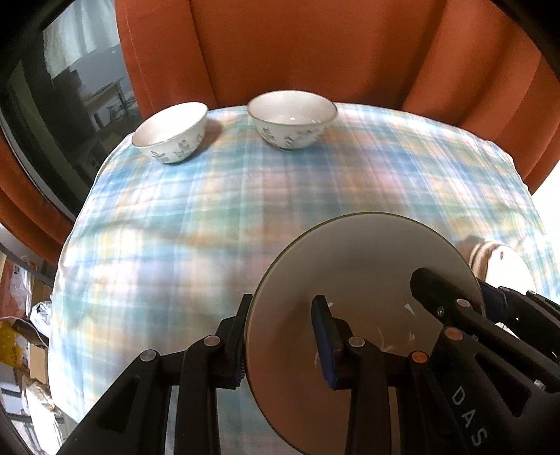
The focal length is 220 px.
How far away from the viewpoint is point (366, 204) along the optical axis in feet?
0.846

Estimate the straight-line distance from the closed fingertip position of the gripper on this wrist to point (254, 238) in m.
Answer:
0.114

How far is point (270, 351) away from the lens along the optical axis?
88 millimetres

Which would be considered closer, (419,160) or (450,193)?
(450,193)

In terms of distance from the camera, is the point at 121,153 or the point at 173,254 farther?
the point at 121,153

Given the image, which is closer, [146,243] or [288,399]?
[288,399]

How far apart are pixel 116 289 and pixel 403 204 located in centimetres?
38.9

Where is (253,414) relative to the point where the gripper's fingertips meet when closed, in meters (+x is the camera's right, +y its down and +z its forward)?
(-0.026, 0.118, 0.017)

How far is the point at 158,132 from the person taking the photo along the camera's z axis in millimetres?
282

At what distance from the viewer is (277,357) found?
0.091 meters

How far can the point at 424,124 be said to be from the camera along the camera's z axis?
0.370 metres

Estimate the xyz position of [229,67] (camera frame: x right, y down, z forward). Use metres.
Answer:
(-0.101, -0.339, 0.299)

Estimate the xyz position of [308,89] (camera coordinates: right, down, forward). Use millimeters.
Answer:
(56, -327, 365)

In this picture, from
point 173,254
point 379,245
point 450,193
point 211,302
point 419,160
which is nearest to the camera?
point 379,245

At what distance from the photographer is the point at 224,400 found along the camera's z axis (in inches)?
6.02

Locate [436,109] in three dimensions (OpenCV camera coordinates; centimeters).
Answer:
(39.3, -34.3, 36.1)

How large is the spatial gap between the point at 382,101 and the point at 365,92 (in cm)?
4.9

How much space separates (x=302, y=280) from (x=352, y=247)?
1.30 inches

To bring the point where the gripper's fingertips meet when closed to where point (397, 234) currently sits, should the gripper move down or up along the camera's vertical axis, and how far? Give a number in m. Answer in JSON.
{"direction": "up", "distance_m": 0.040}

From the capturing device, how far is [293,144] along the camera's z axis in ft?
0.874

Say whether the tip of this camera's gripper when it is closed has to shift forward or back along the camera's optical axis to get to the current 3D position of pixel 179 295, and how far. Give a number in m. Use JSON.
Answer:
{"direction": "forward", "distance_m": 0.069}

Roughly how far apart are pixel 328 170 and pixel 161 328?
285 millimetres

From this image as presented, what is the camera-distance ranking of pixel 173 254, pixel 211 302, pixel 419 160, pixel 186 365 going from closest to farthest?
pixel 186 365
pixel 211 302
pixel 173 254
pixel 419 160

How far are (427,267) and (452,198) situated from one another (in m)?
0.277

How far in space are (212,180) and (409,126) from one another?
431 millimetres

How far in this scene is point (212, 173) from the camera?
0.284 meters

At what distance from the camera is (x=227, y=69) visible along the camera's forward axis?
0.997 feet
